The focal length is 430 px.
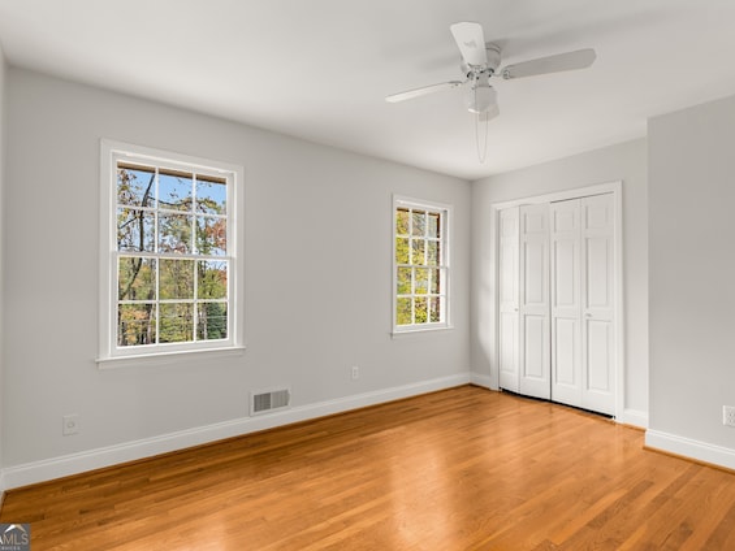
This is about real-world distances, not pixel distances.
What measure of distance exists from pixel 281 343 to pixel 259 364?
0.28 m

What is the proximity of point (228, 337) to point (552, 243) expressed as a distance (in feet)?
11.7

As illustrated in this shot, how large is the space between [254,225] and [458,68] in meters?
2.09

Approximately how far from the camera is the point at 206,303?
3.57 m

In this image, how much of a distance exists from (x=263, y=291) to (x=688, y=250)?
3.47 meters

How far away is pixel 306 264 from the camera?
412 cm

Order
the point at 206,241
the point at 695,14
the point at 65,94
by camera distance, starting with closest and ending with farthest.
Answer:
the point at 695,14 → the point at 65,94 → the point at 206,241

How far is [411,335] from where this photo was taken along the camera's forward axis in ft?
16.5

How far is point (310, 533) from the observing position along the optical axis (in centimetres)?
227

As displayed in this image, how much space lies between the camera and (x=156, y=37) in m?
2.39

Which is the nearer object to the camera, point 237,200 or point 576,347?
point 237,200

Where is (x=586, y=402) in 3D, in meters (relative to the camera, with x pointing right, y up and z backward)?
(2.27, -1.32, -4.46)

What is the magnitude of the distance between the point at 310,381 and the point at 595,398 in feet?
9.52

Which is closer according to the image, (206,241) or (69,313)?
(69,313)

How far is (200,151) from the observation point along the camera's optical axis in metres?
3.48

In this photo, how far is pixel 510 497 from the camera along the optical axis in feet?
8.78

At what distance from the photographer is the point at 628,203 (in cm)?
413

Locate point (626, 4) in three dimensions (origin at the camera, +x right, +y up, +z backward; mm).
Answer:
(1268, 1329, -2102)

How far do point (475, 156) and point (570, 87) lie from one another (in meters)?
1.64

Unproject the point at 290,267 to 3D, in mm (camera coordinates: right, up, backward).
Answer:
(-722, 79, -4002)

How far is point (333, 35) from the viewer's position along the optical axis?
2.39 m

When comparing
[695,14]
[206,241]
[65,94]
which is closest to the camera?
[695,14]

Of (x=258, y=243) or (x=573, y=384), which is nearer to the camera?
(x=258, y=243)
